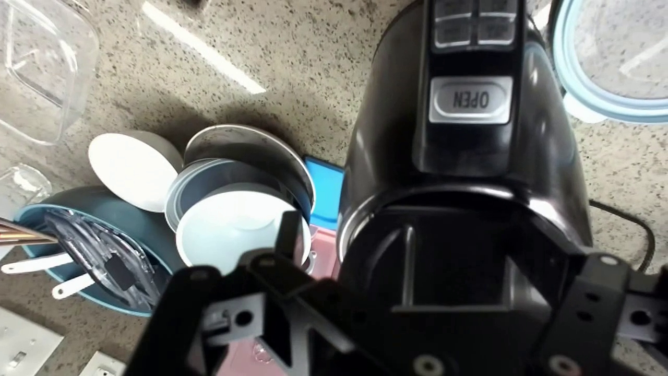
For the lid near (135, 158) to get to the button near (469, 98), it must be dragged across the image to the right.
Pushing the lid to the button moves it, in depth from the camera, closer
